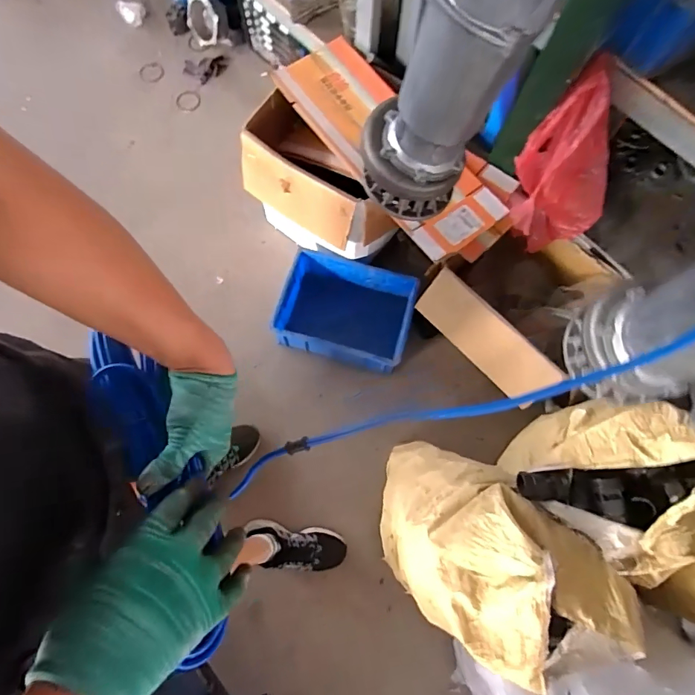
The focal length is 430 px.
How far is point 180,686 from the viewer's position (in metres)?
0.976

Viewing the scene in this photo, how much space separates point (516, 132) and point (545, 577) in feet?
3.170

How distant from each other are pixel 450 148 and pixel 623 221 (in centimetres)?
77.5

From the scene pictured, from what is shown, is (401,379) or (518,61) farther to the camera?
(401,379)

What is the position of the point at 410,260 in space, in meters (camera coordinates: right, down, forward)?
(0.225, -0.312, 1.526)

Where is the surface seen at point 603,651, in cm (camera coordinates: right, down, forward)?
(52.1, 61.8, 86.8)

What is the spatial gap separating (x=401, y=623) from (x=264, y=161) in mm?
1408

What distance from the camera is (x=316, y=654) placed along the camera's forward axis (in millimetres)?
1284

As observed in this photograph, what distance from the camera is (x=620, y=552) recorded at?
0.852 meters

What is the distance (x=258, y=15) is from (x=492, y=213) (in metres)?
1.199

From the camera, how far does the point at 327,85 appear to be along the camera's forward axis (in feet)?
3.790

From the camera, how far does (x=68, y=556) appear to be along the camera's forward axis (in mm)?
327

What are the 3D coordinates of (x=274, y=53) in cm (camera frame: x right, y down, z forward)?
(-28.8, -115.2, 167.6)

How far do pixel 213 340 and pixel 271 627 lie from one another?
128.2cm

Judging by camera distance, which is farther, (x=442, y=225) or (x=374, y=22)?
(x=374, y=22)

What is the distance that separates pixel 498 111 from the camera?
39.30 inches

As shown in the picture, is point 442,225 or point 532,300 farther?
point 532,300

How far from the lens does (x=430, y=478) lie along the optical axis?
1.054m

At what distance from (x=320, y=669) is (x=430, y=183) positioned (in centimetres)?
135.7

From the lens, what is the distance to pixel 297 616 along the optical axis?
135.9cm

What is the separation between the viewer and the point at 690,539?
33.43 inches

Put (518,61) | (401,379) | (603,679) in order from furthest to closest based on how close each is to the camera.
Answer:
(401,379) → (603,679) → (518,61)

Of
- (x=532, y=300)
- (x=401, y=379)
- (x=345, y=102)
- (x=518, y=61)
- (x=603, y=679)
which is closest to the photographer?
(x=518, y=61)
